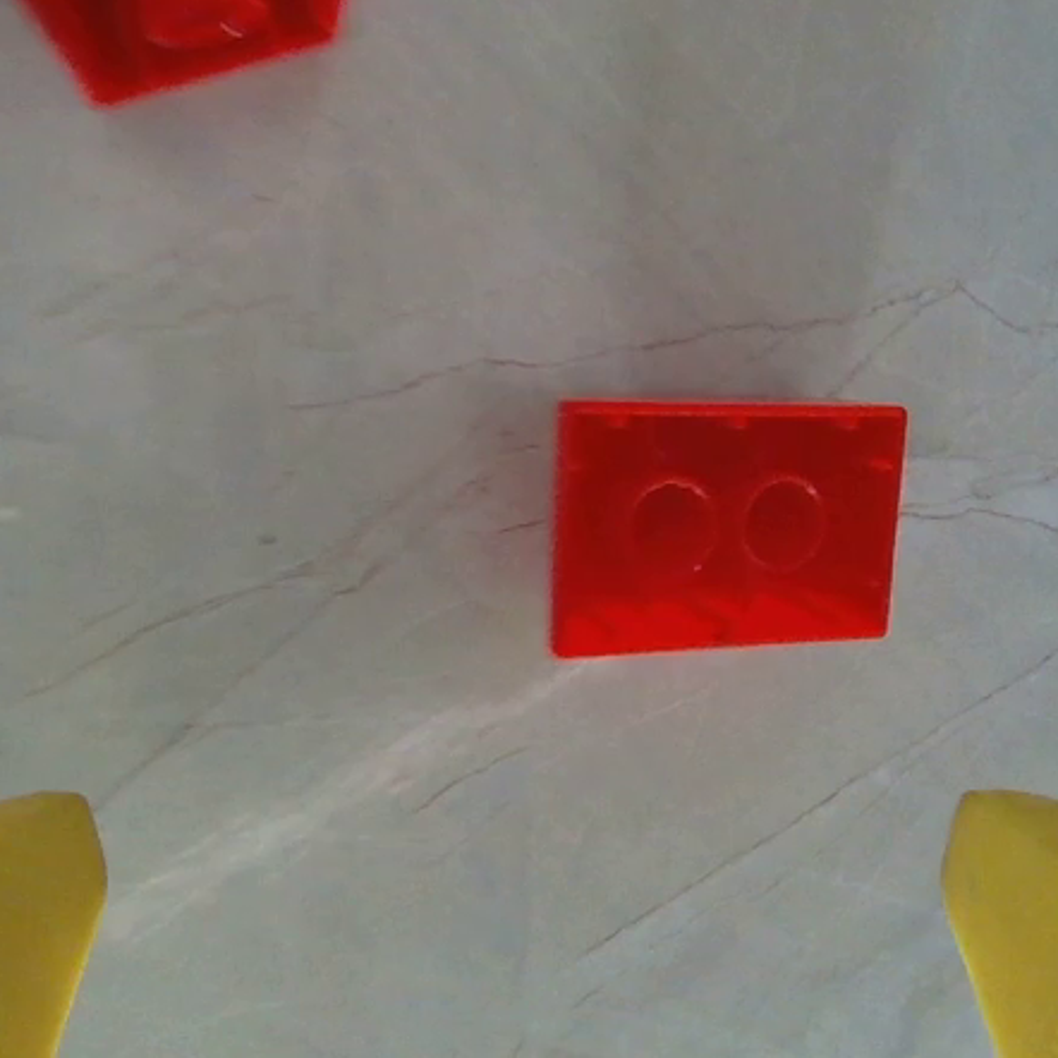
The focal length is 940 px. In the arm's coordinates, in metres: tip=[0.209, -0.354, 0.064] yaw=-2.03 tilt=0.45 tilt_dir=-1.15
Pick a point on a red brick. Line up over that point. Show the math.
Red brick: pixel (726, 525)
Where the gripper would land: (427, 695)
Gap right in the image ≈ 0.035 m
Gap up in the image ≈ 0.026 m
Image right, in the arm's axes = (cos(yaw), sin(yaw)) = (cos(-2.03), sin(-2.03)) = (-0.443, -0.896)
Image up, in the arm's axes = (-sin(yaw), cos(yaw)) = (0.896, -0.443)
Move = gap right × image right + gap up × image up = 0.035 × (-0.443, -0.896) + 0.026 × (0.896, -0.443) = (0.008, -0.043) m
Goal = tip + move = (0.209, -0.354) + (0.008, -0.043) = (0.217, -0.397) m
Length of the move = √(0.008² + (-0.043)²) = 0.044 m
Lined up before the move (within 0.02 m)? 0.044 ≥ 0.02, so no
